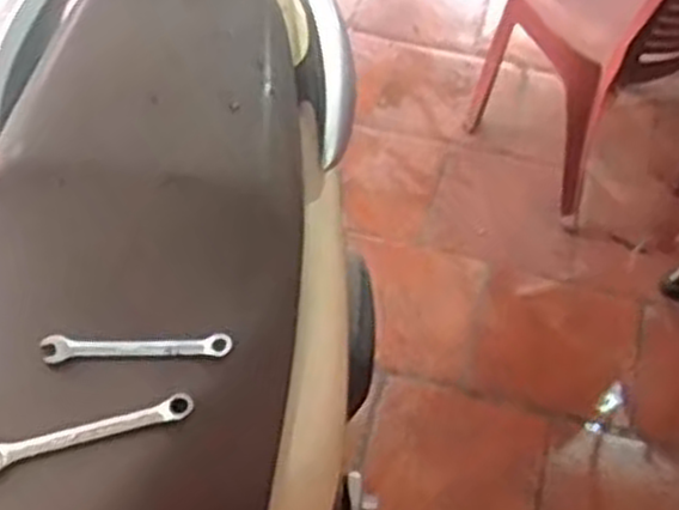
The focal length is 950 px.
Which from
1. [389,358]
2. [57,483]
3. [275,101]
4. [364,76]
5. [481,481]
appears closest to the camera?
[57,483]

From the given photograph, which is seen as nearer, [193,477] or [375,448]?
[193,477]

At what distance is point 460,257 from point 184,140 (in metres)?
1.05

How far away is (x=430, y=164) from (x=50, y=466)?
4.479 ft

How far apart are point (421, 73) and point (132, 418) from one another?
150.2 centimetres

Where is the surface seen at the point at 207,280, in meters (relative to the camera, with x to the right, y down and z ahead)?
(-0.114, 0.022, 0.817)

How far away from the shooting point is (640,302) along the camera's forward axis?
5.873 ft

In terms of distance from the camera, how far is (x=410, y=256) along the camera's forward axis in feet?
6.04

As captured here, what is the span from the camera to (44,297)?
0.80m

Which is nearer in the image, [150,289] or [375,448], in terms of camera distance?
[150,289]

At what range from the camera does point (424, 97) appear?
2108mm

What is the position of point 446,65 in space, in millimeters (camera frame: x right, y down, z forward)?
(253, -448, 2247)

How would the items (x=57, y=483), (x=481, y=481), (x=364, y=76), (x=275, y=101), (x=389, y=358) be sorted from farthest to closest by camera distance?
(x=364, y=76) > (x=389, y=358) > (x=481, y=481) > (x=275, y=101) > (x=57, y=483)

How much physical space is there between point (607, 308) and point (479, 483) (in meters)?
0.44

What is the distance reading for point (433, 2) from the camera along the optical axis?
2.50 meters

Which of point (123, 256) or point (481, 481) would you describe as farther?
point (481, 481)

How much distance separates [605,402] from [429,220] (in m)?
0.49

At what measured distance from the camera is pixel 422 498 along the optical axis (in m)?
1.58

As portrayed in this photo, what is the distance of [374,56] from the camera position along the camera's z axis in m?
2.17

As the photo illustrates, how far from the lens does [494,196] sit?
194.1cm

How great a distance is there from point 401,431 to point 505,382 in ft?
0.78

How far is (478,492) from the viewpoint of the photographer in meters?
1.57

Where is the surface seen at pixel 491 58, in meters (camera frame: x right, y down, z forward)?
(0.336, -0.434, 2.099)
